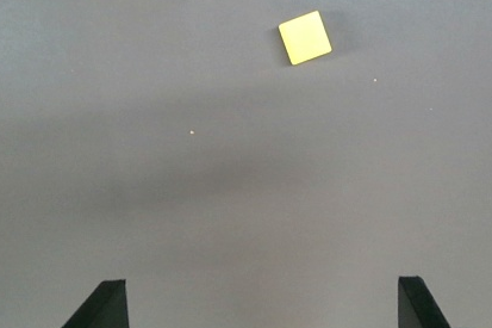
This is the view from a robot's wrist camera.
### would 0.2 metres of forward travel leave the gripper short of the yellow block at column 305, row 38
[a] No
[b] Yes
[b]

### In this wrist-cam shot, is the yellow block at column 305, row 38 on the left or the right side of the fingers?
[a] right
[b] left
[a]

